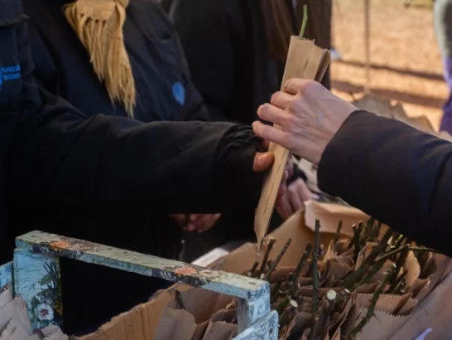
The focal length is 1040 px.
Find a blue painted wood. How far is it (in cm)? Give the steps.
Location: (156, 269)
Endpoints: (20, 236), (268, 301)
Apparent size = √((268 - 20)² + (301 - 236)²) = 256 px
True size ≈ 35.0 cm
Distance from the camera = focal length · true size / apparent size = 1040 · 35.0 / 256 = 142.2 cm
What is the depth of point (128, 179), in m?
1.827
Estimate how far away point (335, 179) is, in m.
1.571
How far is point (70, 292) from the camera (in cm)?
200.7
